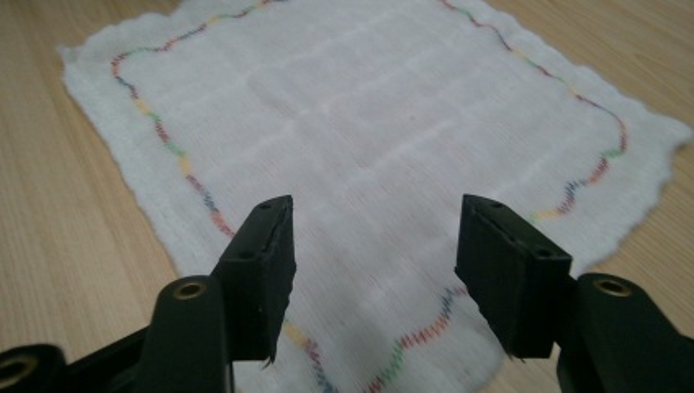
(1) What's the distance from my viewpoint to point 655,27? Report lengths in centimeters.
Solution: 26.0 centimeters
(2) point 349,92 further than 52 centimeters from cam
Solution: no
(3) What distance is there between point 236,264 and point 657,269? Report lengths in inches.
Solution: 7.6 inches
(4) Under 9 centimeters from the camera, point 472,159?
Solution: no
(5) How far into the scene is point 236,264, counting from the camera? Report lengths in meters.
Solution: 0.067 meters
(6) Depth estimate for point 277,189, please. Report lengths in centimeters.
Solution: 17.9 centimeters
